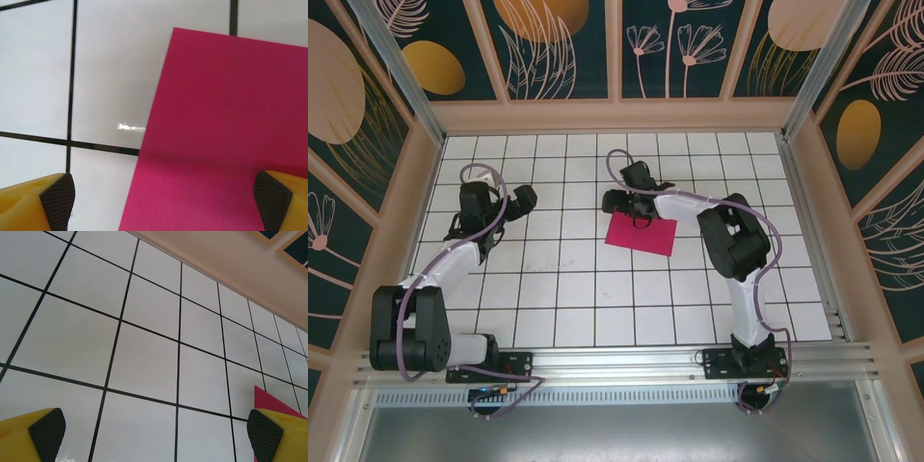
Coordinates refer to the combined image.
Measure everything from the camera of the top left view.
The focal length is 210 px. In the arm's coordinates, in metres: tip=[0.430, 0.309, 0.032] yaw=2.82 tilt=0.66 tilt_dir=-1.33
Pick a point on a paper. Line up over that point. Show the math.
Paper: at (240, 124)
Where the gripper would land: (177, 174)
Offset right in the image ≈ 0.032 m
Offset up in the image ≈ 0.025 m
Image right, in the arm's axes = (cos(yaw), sin(yaw)) = (cos(2.82), sin(2.82)) = (-0.949, 0.316)
Image up, in the arm's axes = (-sin(yaw), cos(yaw)) = (-0.316, -0.949)
Move = offset right · image right + offset up · image up = 0.032 · (-0.949, 0.316) + 0.025 · (-0.316, -0.949) = (-0.038, -0.014) m
New position = tip + move = (0.430, 0.309) + (-0.038, -0.014) = (0.392, 0.295) m
Distance to move = √((-0.038)² + (-0.014)²) = 0.040 m
Already lined up (within 0.02 m)? 0.040 ≥ 0.02, so no
